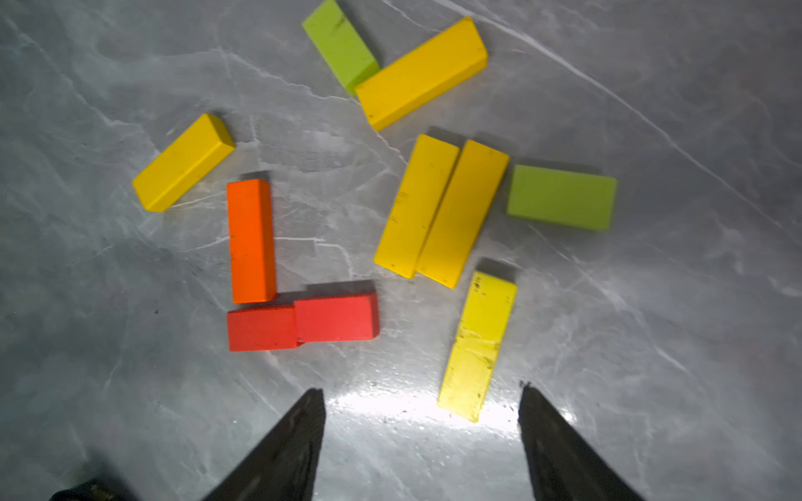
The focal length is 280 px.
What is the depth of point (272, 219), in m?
0.231
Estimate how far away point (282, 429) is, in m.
0.081
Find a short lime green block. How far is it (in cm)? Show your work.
Location: (561, 197)
Endpoints: (557, 223), (565, 171)
Apparent size = sqrt((565 - 557)**2 + (223 - 171)**2) = 53 px
Actual size ~ 3.1 cm
Depth = focal length * actual size / apparent size = 280 * 3.1 / 53 = 16.4 cm
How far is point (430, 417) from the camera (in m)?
0.204
